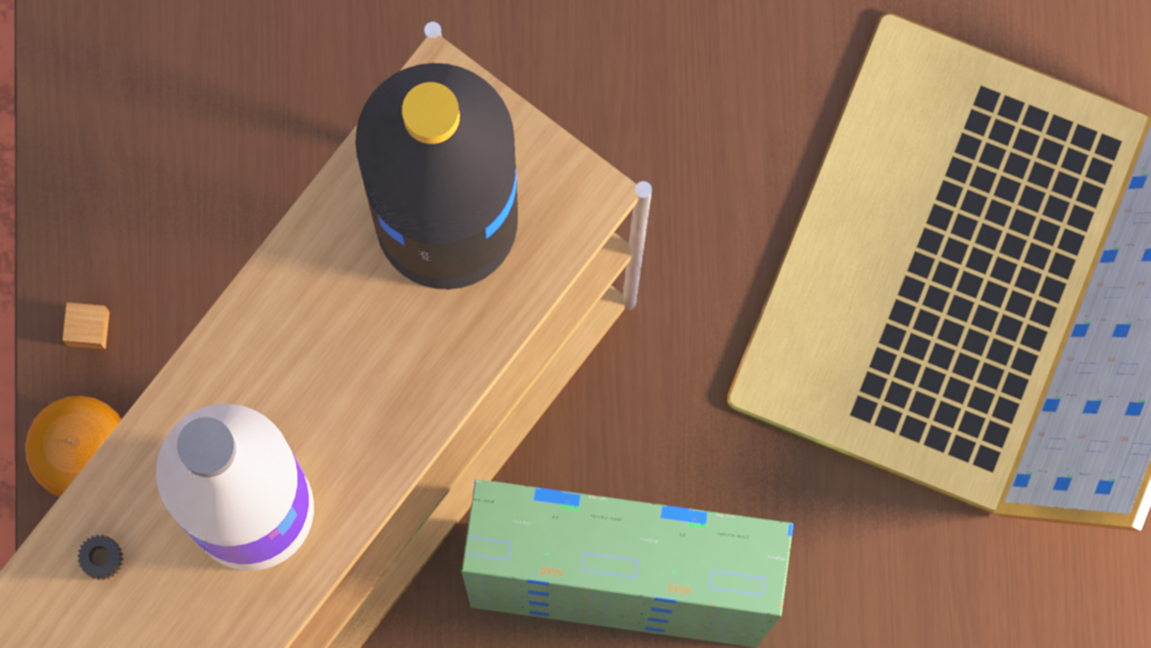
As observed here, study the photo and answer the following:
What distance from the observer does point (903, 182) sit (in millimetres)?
2707

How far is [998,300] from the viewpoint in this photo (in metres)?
2.693

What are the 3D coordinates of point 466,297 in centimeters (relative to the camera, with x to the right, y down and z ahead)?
(-6.7, -1.6, 227.1)

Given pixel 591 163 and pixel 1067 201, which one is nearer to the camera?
pixel 591 163

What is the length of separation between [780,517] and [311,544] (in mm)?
532

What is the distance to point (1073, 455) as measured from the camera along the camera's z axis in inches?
102.39

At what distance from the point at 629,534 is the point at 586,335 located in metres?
0.317

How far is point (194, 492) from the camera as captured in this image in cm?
202.3

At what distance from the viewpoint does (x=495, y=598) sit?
256.3cm

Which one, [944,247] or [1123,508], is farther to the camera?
[944,247]

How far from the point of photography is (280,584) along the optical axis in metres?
2.242

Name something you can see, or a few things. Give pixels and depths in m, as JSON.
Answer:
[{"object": "bottle", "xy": [235, 486], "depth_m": 2.016}, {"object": "gear", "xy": [109, 565], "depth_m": 2.227}]

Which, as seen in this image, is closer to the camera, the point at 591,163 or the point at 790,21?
the point at 591,163

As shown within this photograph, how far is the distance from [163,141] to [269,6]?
12.7 centimetres

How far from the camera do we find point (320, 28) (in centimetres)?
273.5

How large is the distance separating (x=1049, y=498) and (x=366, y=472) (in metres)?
0.580

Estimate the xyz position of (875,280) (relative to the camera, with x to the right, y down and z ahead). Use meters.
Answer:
(0.218, -0.032, 2.695)

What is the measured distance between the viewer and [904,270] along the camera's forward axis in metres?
2.697
